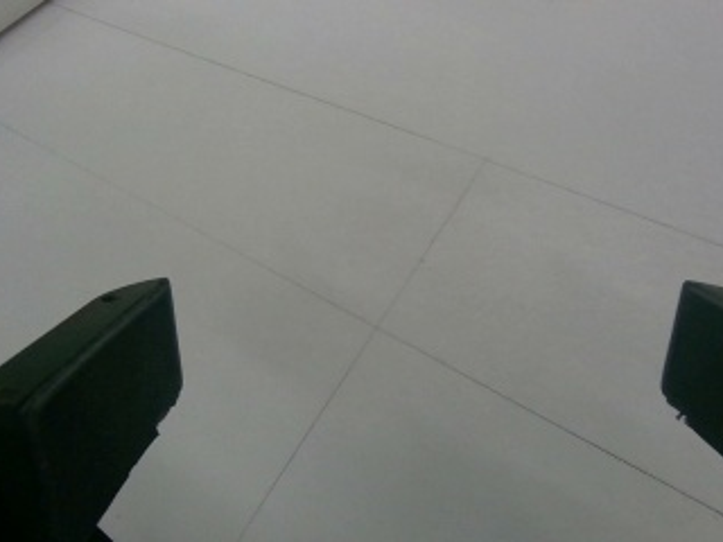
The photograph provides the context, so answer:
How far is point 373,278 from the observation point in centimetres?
19.9

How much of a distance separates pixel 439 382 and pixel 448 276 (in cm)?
4.3

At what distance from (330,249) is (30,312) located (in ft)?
0.45

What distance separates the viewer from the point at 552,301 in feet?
0.60

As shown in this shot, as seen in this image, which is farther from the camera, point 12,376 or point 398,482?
point 398,482

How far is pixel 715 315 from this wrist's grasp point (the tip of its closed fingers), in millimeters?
57

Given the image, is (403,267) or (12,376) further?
(403,267)

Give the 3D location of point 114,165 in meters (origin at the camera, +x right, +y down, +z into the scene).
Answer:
(-0.127, -0.054, 0.254)

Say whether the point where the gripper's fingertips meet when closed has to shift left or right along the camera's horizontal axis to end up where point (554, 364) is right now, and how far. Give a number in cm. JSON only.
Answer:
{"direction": "right", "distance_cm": 5.6}

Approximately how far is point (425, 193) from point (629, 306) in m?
0.09

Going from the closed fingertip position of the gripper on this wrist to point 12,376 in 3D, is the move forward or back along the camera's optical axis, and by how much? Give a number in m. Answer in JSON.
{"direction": "back", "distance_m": 0.052}

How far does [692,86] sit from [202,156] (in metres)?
0.23

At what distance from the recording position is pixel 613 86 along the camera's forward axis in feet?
0.74

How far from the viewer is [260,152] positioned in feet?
0.79

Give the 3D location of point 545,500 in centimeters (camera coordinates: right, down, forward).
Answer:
(5.8, 7.2, 15.2)

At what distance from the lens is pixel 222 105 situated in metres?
0.26

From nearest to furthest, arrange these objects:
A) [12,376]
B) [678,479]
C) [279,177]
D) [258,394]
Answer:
[12,376] < [678,479] < [258,394] < [279,177]

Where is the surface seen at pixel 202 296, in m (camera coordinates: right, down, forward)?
(-0.067, 0.011, 0.208)

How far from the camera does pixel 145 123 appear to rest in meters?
0.27

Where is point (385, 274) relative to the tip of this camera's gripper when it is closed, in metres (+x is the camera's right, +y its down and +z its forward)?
(-0.002, -0.005, 0.087)

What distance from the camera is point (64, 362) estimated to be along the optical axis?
0.206 feet

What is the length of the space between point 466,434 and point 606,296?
73 millimetres

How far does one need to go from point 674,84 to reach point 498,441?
184mm

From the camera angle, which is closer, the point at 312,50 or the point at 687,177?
the point at 687,177

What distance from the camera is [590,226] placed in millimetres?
194

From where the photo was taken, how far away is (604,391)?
0.537 ft

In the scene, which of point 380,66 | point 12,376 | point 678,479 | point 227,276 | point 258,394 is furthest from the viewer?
point 380,66
